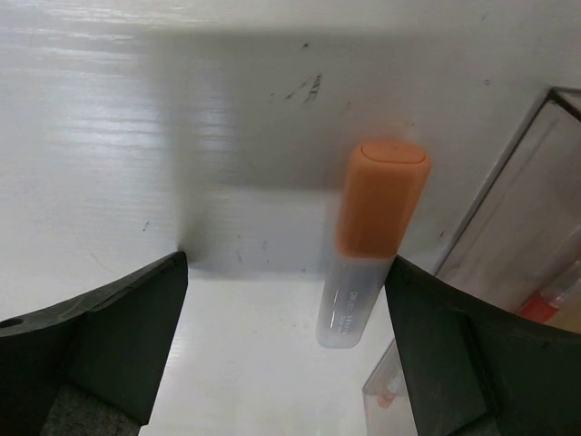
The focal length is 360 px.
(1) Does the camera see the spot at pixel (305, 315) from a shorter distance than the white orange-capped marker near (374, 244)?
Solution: Nope
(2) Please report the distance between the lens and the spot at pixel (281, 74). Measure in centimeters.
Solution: 9.6
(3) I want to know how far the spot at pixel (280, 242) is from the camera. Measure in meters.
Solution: 0.143
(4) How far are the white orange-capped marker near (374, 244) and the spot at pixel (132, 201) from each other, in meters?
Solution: 0.087
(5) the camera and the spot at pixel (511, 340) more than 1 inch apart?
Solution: Yep
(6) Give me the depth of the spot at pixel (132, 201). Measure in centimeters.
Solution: 12.7
